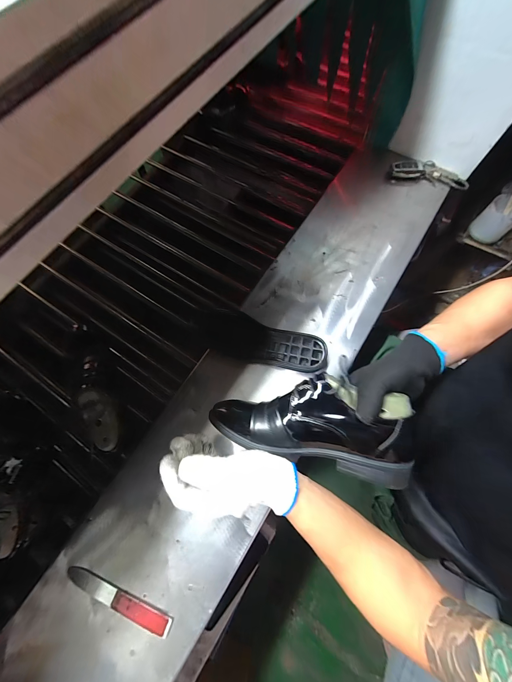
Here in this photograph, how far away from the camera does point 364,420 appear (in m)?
0.28

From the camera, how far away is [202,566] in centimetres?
36.6

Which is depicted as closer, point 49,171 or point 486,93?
point 49,171

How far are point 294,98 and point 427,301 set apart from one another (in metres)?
0.90

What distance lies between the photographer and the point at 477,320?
35.8 cm

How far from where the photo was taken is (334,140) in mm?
714

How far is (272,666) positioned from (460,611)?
1011mm

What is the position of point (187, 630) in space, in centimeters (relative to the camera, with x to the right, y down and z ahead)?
(-9.3, 39.2, 34.2)

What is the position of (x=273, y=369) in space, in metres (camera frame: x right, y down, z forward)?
(0.031, 0.052, 0.459)

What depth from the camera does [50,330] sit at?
579mm

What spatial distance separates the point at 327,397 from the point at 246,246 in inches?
24.48

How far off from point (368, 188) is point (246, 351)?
1.538 ft

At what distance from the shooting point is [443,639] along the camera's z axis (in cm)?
23.2

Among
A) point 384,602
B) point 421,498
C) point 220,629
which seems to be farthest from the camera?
point 220,629

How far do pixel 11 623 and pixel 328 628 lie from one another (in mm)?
982

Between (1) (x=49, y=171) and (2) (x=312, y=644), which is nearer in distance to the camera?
(1) (x=49, y=171)

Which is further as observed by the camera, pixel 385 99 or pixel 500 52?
pixel 385 99

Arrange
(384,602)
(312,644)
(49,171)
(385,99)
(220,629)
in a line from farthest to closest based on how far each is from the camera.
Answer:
1. (312,644)
2. (385,99)
3. (220,629)
4. (384,602)
5. (49,171)

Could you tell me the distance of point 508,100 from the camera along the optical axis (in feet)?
1.47

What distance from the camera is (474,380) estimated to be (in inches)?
12.95

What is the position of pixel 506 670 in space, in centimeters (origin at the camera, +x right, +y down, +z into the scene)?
(18.4, 24.3, 18.6)

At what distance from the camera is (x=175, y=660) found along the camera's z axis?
33.4 centimetres

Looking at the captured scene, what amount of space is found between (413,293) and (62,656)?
4.474ft
